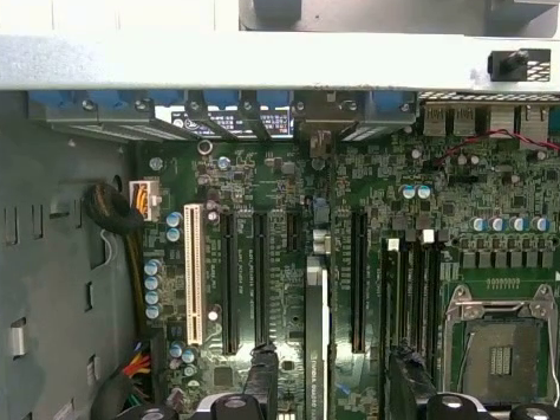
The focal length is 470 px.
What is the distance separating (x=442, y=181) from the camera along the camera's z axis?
0.288 meters

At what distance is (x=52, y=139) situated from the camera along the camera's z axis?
204mm

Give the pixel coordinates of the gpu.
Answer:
(316, 338)

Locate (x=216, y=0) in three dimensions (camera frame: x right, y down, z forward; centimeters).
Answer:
(-4.0, -13.4, 30.2)

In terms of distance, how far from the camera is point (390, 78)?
0.454ft

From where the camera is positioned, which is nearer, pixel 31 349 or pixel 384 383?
pixel 31 349

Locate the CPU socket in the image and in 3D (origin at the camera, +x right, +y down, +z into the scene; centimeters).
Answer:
(500, 350), at (14.5, 9.3, 29.3)

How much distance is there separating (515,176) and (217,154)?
183 mm

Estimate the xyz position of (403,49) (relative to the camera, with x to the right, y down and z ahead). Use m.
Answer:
(0.037, -0.048, 0.137)

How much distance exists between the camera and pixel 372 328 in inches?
11.59

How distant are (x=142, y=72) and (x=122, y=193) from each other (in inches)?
6.15

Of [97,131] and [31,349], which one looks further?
[97,131]

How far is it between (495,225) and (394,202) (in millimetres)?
65

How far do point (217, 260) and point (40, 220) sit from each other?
0.118m

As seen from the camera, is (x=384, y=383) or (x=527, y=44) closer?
(x=527, y=44)

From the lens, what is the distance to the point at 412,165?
0.945 feet

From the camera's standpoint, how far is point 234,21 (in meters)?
0.302

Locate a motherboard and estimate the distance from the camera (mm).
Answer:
[490, 202], 288 mm

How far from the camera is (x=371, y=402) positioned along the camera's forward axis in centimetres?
29.9

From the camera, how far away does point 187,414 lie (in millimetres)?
302
